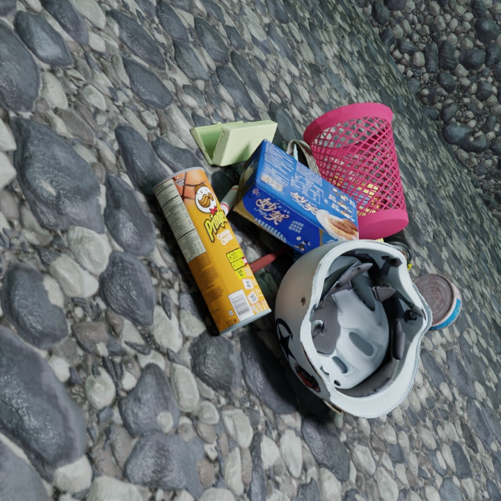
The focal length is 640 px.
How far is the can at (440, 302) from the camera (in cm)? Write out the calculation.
Edges: (429, 273), (446, 327)
True size across the line of sight ≈ 13.3 cm
Size in pixels = √((446 - 429)² + (327 - 273)²) = 57 px
Distance = focal length · true size / size in pixels = 640 · 13.3 / 57 = 149.3 cm
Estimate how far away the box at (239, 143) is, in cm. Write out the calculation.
Edges: (190, 133), (277, 124)
True size across the line of sight ≈ 15.1 cm
Size in pixels = √((277 - 190)² + (133 - 124)²) = 87 px
Distance = focal length · true size / size in pixels = 640 · 15.1 / 87 = 111.1 cm
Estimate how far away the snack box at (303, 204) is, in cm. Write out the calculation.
Edges: (244, 164), (358, 238)
True size across the line of sight ≈ 22.6 cm
Size in pixels = √((358 - 244)² + (238 - 164)²) = 136 px
Distance = focal length · true size / size in pixels = 640 · 22.6 / 136 = 106.4 cm
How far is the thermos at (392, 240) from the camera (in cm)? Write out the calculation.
Edges: (404, 209), (409, 268)
True size across the line of sight ≈ 14.0 cm
Size in pixels = √((409 - 404)² + (268 - 209)²) = 59 px
Distance = focal length · true size / size in pixels = 640 · 14.0 / 59 = 151.9 cm
